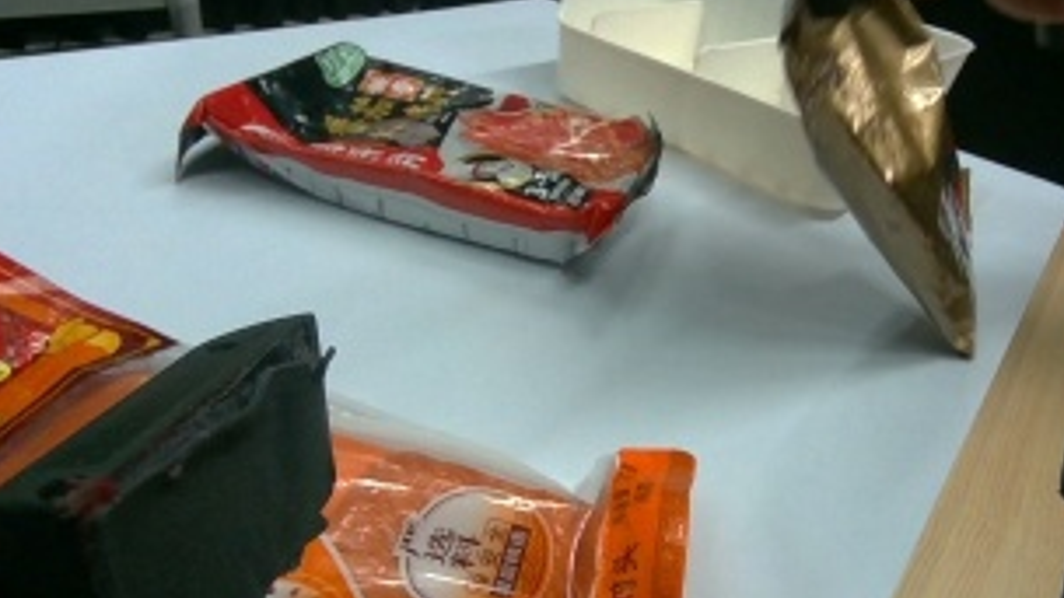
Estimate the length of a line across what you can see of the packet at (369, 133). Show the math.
True size ≈ 19.4 cm
Endpoints: (207, 94), (640, 198)
Size in the image = sqrt((640 - 207)^2 + (198 - 94)^2) = 445 px
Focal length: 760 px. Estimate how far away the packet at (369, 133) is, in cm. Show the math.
Distance = focal length * true size / size in the image = 760 * 19.4 / 445 = 33.1 cm
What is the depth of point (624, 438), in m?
0.248
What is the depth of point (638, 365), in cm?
28.3
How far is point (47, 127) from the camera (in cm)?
34.5
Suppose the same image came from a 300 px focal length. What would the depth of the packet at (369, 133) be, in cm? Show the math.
Distance = focal length * true size / size in the image = 300 * 19.4 / 445 = 13.1 cm
